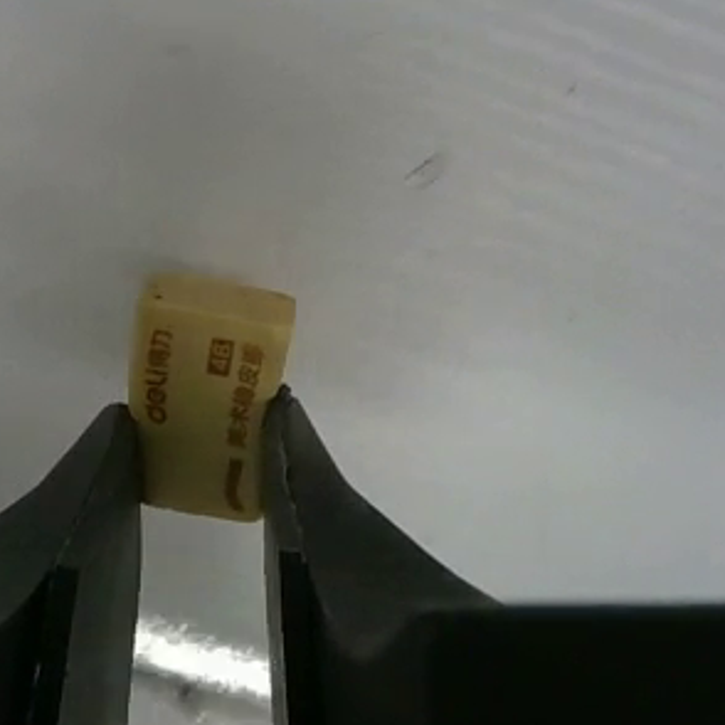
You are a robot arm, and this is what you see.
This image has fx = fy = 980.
### What's the depth of the tan eraser in this frame? Use cm.
13.7 centimeters

### Teleop here, how wide is the tan eraser so I can set the jaws? Use cm.
1.9 centimeters

### Could you tell me how long the tan eraser is in the real world? Use cm.
3.4 centimeters

